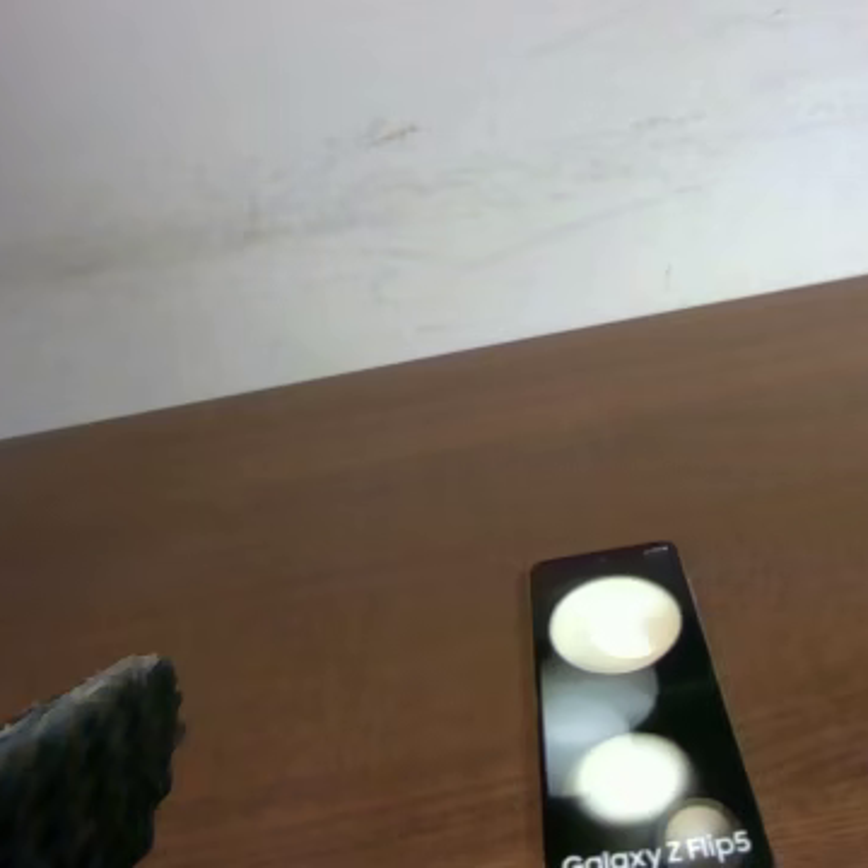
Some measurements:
How far must the end effector travel sideways and vertically to aim directly at the phone at pixel (644, 784)?
Right by 32 mm, down by 153 mm
How far does the TCP still need to travel forward to reach the level of the phone at pixel (644, 784)?
117 mm
